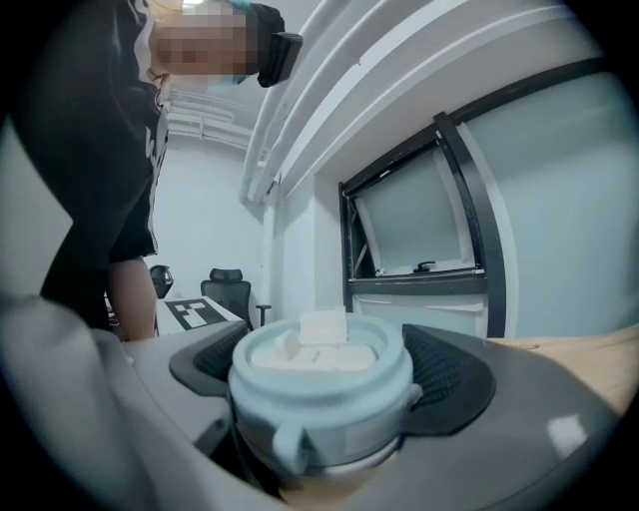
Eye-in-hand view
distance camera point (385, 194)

About 1084 millimetres from the camera.

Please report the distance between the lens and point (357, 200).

Maybe 1276 millimetres.

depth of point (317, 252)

Close to 1077 millimetres.

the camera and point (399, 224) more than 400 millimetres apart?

Yes.

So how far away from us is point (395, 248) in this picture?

1110 millimetres.

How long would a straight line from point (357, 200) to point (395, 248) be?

Roughly 530 millimetres.

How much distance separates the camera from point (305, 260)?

I'd estimate 1182 millimetres.

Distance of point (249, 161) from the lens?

Estimated at 1199 millimetres.

